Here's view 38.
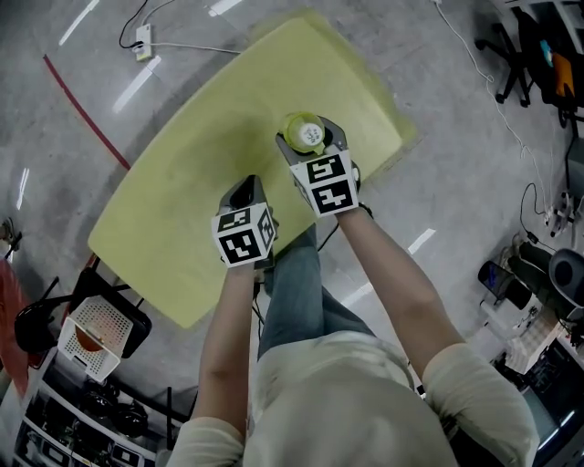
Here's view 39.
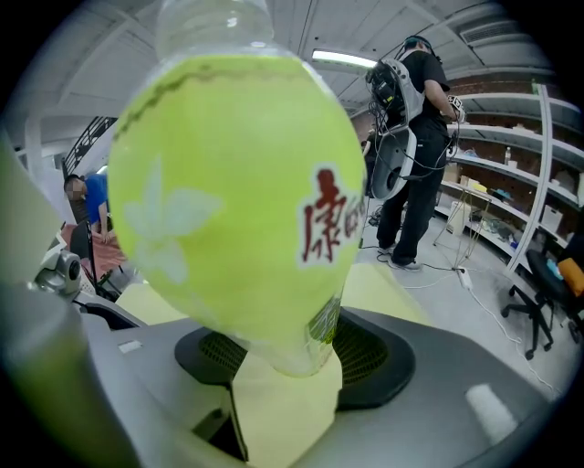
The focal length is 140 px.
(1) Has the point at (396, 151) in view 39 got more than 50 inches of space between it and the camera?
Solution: no
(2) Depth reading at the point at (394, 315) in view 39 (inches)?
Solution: 9.9 inches
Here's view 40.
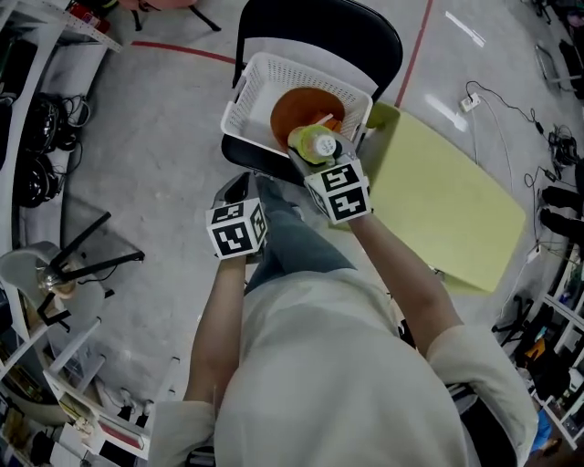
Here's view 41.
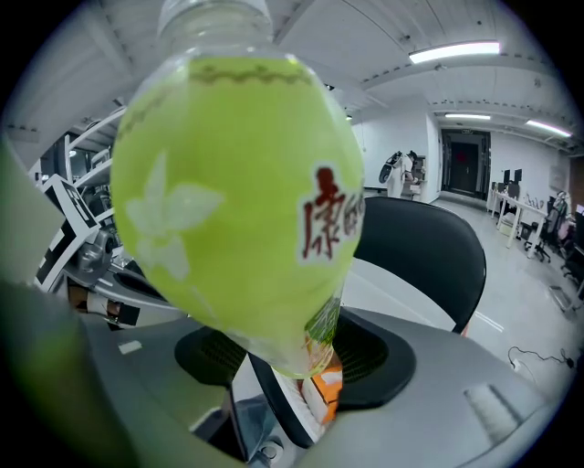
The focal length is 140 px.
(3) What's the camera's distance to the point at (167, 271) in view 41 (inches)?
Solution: 1.7 inches
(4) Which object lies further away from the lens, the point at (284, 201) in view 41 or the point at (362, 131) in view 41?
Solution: the point at (362, 131) in view 41
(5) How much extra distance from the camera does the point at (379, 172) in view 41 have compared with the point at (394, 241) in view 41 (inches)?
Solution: 121.6 inches
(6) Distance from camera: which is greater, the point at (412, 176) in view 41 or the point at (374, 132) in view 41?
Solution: the point at (374, 132) in view 41
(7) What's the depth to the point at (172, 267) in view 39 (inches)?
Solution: 2.0 inches
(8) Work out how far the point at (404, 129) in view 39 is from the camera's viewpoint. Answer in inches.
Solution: 20.2 inches
